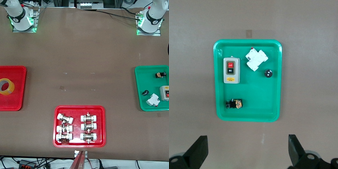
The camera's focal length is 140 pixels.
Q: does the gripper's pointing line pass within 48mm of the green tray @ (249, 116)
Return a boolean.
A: False
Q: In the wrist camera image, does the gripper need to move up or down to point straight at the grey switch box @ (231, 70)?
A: up
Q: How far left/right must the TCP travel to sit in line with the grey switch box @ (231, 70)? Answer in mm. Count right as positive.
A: -86
